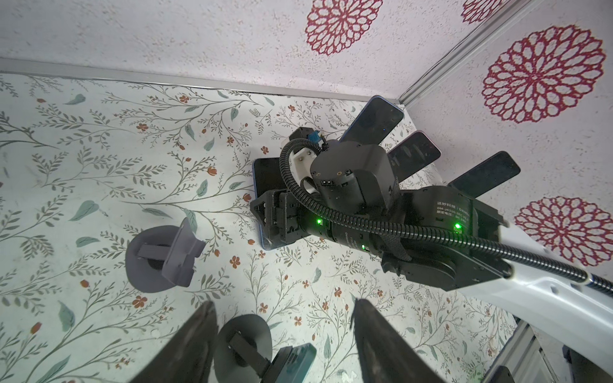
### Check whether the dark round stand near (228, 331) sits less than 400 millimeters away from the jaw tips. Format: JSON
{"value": true}

